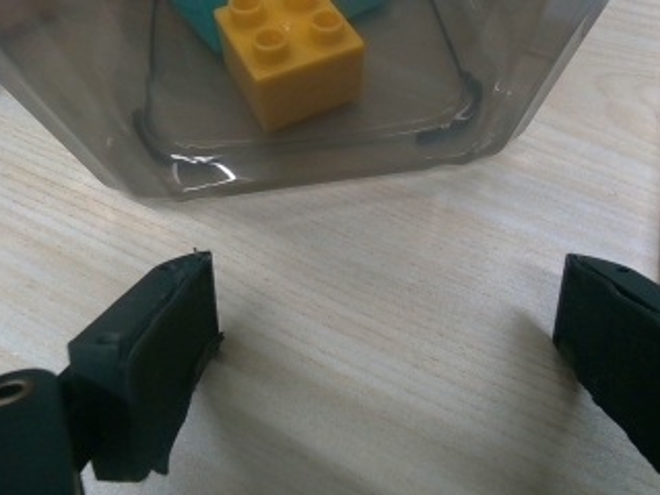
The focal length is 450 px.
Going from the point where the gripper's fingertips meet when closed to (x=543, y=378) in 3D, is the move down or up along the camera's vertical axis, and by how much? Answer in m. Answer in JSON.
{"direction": "down", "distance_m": 0.023}

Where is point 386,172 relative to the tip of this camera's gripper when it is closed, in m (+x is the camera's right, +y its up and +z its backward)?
(0.003, 0.027, -0.013)

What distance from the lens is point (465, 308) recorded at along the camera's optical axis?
10.6 centimetres

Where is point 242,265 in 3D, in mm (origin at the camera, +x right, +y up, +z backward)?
(-22, -4, -114)

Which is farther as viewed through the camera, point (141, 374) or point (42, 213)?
point (42, 213)

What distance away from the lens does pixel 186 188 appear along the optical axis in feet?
0.400

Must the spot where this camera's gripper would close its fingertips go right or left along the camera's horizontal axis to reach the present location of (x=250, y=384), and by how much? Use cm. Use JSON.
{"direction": "left", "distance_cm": 3.1}

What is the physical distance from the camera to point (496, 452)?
9.1 centimetres

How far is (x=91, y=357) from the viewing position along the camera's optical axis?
59 mm

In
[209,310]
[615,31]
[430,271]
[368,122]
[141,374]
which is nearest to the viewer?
[141,374]

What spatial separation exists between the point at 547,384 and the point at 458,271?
32 millimetres

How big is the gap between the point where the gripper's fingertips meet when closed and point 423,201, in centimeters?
2.5

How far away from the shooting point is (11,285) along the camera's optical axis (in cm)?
11.3

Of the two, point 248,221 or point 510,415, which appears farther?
point 248,221

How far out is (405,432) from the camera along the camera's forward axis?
0.306 ft

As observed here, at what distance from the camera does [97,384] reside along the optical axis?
0.198 ft

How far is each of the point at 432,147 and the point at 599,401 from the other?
7.8 centimetres

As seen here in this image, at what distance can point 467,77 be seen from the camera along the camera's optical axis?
140 mm

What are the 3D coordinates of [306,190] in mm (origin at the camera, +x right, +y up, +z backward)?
(-6, 16, -124)

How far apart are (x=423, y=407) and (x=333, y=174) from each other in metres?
0.065

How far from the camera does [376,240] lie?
0.380 feet

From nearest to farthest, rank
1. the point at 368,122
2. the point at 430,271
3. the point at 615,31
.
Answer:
the point at 430,271 < the point at 368,122 < the point at 615,31

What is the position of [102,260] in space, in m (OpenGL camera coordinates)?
(-0.058, -0.003, -0.115)

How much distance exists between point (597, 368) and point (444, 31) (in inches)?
4.63

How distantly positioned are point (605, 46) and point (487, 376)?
12.6cm

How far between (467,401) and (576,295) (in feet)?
0.108

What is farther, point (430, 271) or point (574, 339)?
point (430, 271)
